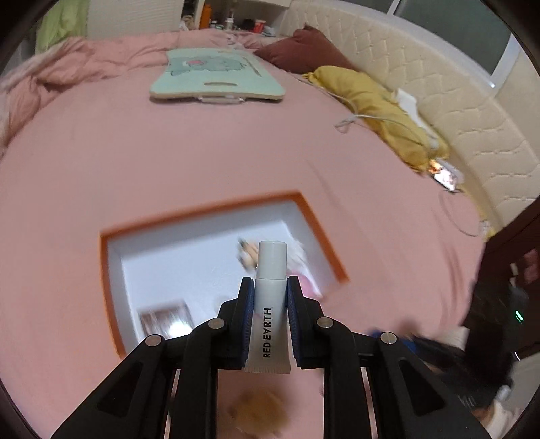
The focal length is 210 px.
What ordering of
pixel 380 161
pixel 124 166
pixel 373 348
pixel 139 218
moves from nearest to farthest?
pixel 373 348
pixel 139 218
pixel 124 166
pixel 380 161

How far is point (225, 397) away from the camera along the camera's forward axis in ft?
0.582

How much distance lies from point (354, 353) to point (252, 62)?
943 millimetres

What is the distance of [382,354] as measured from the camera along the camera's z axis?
0.187ft

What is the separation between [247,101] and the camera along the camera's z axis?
0.507 meters

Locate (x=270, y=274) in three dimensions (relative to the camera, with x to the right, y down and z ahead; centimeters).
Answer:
(0.1, 2.7, 12.6)

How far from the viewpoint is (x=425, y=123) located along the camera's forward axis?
0.653 metres

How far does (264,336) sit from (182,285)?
0.163m

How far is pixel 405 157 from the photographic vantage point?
1.791ft

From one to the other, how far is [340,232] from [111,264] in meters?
0.350

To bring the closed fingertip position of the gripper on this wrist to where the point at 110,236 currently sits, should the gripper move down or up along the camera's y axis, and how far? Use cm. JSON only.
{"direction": "up", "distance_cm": 2.7}

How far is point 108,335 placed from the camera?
6.69 inches

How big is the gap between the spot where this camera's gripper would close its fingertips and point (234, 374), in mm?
154

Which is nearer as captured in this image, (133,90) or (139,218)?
(139,218)

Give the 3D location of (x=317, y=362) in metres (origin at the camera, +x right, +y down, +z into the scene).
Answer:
(0.018, 0.050, 0.065)

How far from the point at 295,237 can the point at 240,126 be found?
0.295 metres

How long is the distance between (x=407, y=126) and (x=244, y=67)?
619 millimetres

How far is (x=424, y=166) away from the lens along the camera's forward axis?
560mm

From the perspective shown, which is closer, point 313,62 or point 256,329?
point 256,329

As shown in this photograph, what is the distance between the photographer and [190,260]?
0.833 feet

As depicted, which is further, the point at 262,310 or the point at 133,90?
the point at 133,90

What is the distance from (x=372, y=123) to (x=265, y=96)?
0.382 m

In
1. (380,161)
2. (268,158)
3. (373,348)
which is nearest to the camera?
(373,348)

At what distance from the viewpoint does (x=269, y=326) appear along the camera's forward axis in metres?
0.113

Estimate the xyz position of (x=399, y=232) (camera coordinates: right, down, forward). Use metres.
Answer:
(0.286, 0.007, 0.395)

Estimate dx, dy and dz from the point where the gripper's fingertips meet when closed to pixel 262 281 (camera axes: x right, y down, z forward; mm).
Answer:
(-4, -3, -7)

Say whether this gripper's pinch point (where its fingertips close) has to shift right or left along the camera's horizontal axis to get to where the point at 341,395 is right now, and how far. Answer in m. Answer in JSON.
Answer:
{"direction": "right", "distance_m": 0.021}
